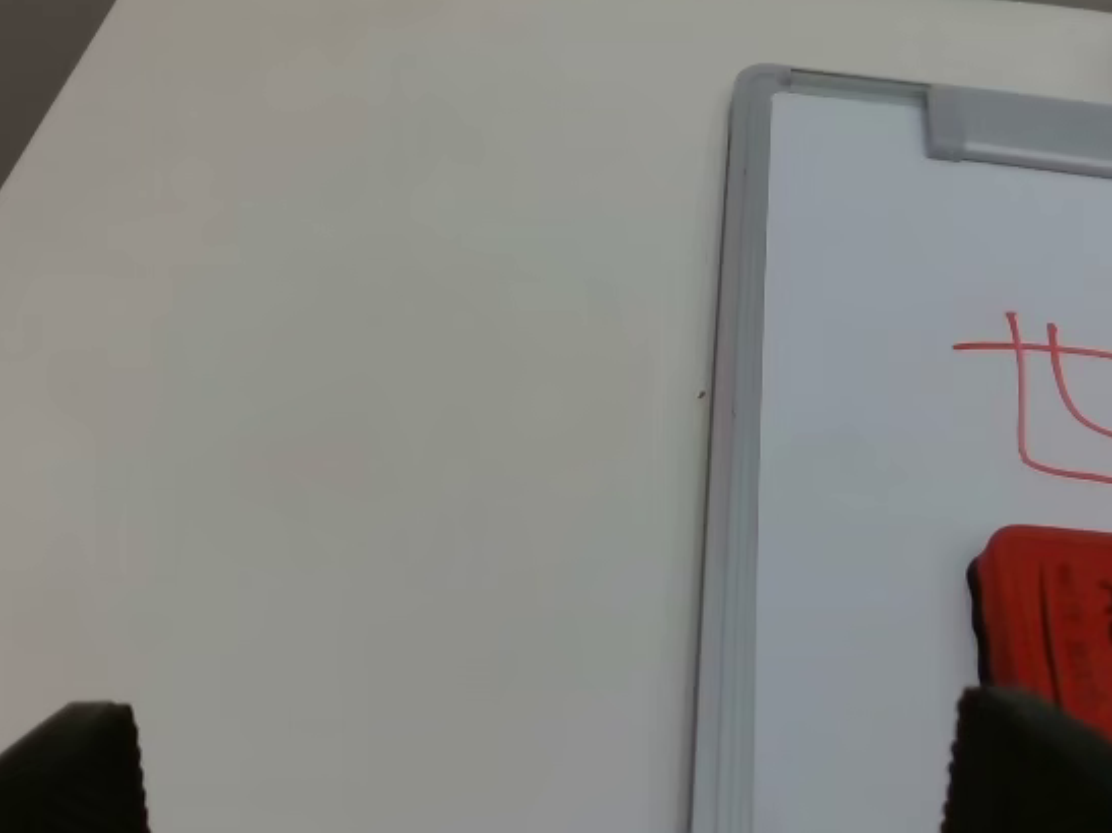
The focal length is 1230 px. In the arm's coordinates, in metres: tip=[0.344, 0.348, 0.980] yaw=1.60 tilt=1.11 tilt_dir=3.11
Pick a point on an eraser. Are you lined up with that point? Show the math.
Eraser: at (1068, 620)
Spot straight below the gripper: below the picture
Gap right in the picture ≈ 0.188 m
Gap up in the picture ≈ 0.143 m
Picture right, in the arm's axes = (cos(yaw), sin(yaw)) = (cos(1.60), sin(1.60)) = (-0.029, 1.000)
Picture up, in the arm's axes = (-sin(yaw), cos(yaw)) = (-1.000, -0.029)
Move = gap right × picture right + gap up × picture up = 0.188 × (-0.029, 1.000) + 0.143 × (-1.000, -0.029) = (-0.148, 0.184) m
Target = tip + move = (0.344, 0.348) + (-0.148, 0.184) = (0.196, 0.532) m
Distance to move = √((-0.148)² + 0.184²) = 0.236 m
Lined up (within 0.02 m)? 0.236 ≥ 0.02, so no
